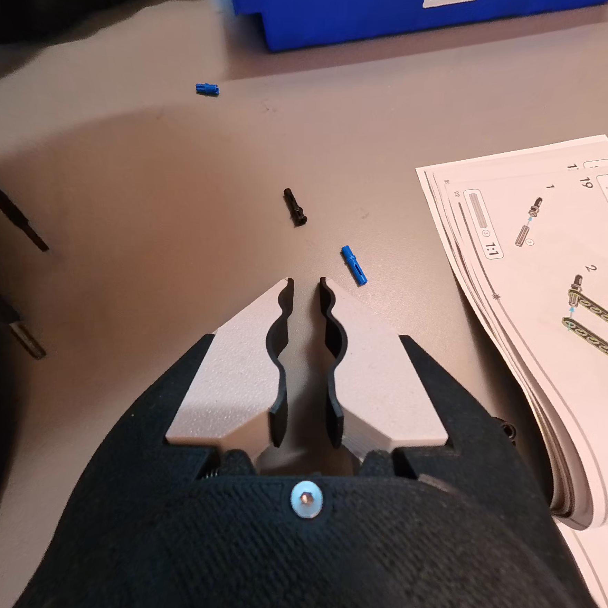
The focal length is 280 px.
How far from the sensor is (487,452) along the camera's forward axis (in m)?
0.060

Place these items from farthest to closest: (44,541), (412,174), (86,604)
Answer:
(412,174) → (44,541) → (86,604)

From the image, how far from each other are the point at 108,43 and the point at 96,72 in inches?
1.20

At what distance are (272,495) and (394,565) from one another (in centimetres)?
2.2

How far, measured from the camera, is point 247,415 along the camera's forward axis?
0.223 ft

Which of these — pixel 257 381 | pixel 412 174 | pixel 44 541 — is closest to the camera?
pixel 257 381

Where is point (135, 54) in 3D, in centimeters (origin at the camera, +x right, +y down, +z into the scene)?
(-12.6, -18.6, 21.0)

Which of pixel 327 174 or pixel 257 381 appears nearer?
pixel 257 381

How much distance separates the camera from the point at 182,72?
0.204m

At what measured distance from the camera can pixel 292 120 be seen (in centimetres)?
18.9

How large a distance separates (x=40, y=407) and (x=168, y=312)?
0.076 metres

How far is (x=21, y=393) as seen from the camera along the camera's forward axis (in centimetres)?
14.3

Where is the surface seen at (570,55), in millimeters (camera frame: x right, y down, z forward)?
(190, -177, 199)

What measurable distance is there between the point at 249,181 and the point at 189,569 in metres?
0.179

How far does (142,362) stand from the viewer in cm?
14.6

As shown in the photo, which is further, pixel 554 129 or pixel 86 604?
pixel 554 129

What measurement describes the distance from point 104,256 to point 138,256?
2.0 cm

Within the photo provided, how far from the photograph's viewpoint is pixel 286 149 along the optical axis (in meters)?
0.182

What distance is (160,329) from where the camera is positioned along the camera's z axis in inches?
5.93

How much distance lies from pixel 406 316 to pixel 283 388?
0.318ft

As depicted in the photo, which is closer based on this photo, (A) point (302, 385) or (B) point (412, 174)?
(A) point (302, 385)

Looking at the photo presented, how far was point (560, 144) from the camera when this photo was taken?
178 millimetres

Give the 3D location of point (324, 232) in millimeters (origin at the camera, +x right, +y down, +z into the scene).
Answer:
(12, -42, 165)
